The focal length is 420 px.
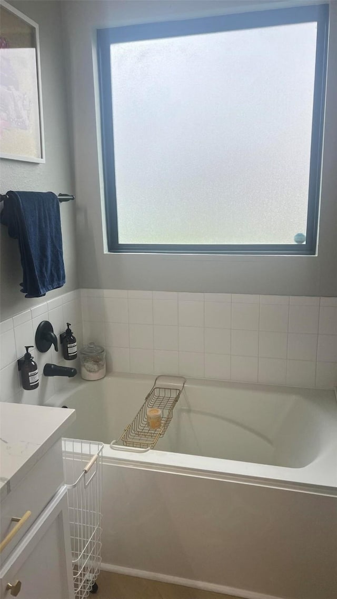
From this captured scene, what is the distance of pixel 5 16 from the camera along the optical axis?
1.61 metres

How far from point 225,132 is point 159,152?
35cm

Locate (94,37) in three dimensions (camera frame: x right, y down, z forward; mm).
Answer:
(-365, -1295, 2094)

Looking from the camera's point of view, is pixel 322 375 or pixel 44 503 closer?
pixel 44 503

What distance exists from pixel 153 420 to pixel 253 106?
1.56m

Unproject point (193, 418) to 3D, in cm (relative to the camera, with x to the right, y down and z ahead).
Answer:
(13, 63, 224)

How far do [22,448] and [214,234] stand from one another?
1.49 meters

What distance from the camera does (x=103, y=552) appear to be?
174 cm

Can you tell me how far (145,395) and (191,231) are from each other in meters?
0.91

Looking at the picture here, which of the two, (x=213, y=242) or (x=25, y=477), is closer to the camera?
(x=25, y=477)

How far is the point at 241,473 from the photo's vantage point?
153 centimetres

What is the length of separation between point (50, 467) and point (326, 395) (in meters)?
1.45

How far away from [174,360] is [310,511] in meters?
1.03

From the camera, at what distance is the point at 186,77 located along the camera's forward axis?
2084 mm

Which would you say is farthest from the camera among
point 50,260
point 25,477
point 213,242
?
point 213,242

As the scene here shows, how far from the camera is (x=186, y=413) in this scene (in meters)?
2.24

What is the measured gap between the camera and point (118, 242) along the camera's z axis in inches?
91.8

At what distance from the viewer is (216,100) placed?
2.06 meters

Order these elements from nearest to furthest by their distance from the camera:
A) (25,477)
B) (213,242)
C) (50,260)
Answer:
(25,477), (50,260), (213,242)

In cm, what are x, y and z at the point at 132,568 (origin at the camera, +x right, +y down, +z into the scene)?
(-14, 110, 173)

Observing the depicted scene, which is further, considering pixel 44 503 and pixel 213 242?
pixel 213 242

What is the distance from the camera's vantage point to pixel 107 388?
2.33 metres

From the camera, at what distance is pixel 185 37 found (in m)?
2.05
